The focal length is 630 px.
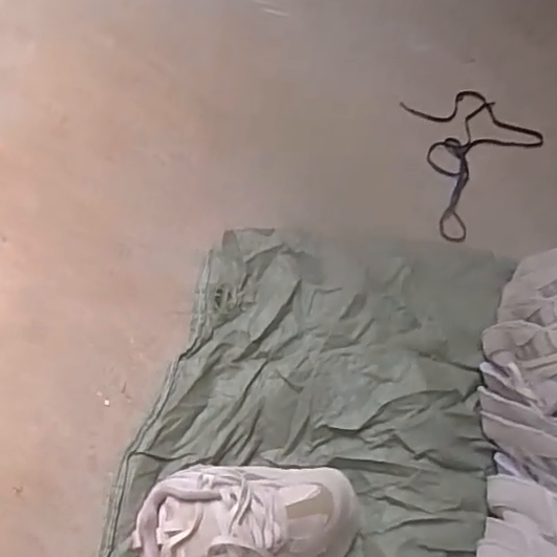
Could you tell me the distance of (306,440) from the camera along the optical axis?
2.468 feet

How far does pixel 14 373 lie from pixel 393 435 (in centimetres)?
48.7

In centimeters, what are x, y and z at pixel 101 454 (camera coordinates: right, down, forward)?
(-21.4, 21.3, 73.9)

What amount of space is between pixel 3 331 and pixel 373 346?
1.625 feet

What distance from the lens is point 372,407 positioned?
75.7 centimetres

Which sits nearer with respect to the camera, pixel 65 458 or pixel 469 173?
pixel 65 458

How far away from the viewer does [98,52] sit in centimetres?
131.9

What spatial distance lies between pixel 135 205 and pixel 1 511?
1.644ft

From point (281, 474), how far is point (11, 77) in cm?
93.3

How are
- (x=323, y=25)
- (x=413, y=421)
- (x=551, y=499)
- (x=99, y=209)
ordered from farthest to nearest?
(x=323, y=25) → (x=99, y=209) → (x=413, y=421) → (x=551, y=499)

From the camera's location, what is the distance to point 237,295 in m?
0.860

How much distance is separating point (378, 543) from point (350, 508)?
5.5 centimetres

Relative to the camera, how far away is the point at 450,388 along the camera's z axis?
802 mm

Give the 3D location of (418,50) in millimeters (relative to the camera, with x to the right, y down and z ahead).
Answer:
(323, -534, 1534)

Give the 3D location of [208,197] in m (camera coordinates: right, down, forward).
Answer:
(-0.114, -0.130, 1.007)

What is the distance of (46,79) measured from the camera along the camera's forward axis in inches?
46.06

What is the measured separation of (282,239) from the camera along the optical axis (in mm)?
881

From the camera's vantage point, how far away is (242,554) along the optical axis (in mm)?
591

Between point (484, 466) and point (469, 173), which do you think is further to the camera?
point (469, 173)

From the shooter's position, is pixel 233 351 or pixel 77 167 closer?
pixel 233 351

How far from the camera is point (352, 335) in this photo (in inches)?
31.57

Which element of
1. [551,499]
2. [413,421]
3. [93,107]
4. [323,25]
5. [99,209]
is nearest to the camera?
[551,499]

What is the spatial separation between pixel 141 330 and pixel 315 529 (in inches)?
14.09
